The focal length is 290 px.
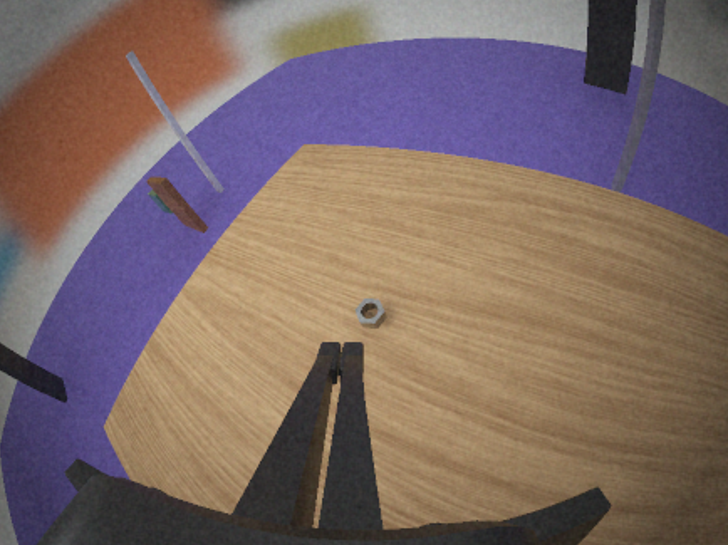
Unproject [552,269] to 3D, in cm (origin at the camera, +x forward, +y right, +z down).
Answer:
(25.9, 19.5, -0.2)

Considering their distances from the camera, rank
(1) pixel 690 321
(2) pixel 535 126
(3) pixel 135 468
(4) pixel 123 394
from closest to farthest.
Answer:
(1) pixel 690 321, (3) pixel 135 468, (4) pixel 123 394, (2) pixel 535 126

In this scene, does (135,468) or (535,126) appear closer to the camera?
(135,468)

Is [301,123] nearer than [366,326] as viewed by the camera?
No

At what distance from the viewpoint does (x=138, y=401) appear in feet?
0.981

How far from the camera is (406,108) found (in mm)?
2017

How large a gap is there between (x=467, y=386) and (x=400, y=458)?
83 mm

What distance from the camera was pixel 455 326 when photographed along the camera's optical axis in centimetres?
25.9

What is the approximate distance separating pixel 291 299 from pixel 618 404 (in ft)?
1.164

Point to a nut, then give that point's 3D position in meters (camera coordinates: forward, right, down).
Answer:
(368, 307), at (0.289, 0.004, 0.035)

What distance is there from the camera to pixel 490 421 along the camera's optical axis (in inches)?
7.99

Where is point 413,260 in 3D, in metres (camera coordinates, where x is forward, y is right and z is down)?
(0.312, 0.053, -0.013)

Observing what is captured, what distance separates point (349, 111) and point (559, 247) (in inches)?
94.43

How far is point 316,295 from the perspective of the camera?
1.051 feet

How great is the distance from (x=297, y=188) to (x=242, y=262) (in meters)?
0.150

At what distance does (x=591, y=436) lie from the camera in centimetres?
16.4

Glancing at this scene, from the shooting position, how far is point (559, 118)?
1.536m

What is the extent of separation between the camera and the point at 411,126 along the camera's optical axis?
1832mm
